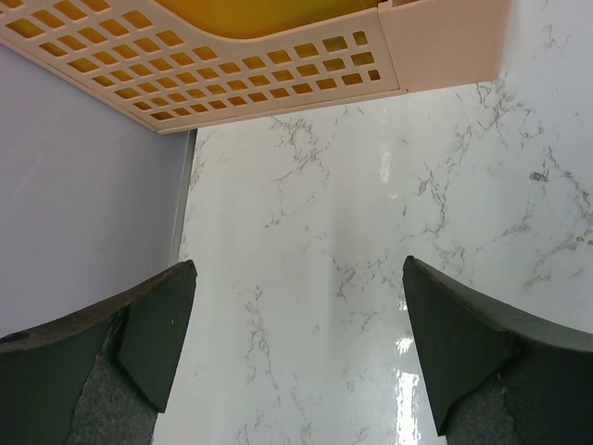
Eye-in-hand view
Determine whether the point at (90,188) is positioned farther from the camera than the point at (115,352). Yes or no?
Yes
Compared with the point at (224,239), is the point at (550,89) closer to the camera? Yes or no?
Yes
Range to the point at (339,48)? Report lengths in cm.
Approximately 24.3 cm
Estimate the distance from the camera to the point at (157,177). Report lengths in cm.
Approximately 38.4 cm
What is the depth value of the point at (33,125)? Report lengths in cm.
Approximately 27.7 cm
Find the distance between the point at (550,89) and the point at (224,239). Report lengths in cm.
Approximately 27.1 cm
